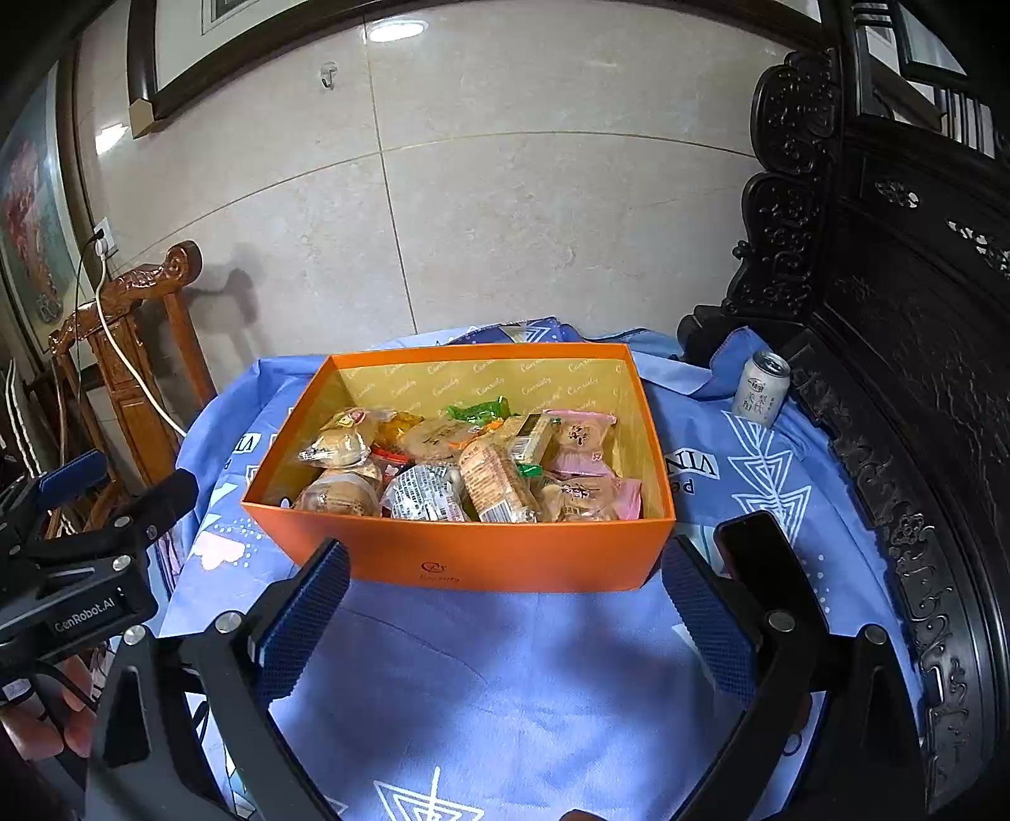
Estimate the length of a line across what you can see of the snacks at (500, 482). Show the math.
Physical size ≈ 4.3 cm
Opposite edges: (469, 499), (518, 473)
Size in pixels = √((518 - 469)² + (499 - 473)²) = 55 px
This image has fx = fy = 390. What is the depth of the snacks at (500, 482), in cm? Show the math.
Depth = focal length · physical size / size in pixels = 390 · 4.3 / 55 = 30.5 cm
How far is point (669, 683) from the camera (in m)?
0.24
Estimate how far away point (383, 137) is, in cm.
37.3
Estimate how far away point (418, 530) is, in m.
0.25
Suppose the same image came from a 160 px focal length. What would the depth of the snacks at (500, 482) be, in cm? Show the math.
Depth = focal length · physical size / size in pixels = 160 · 4.3 / 55 = 12.5 cm
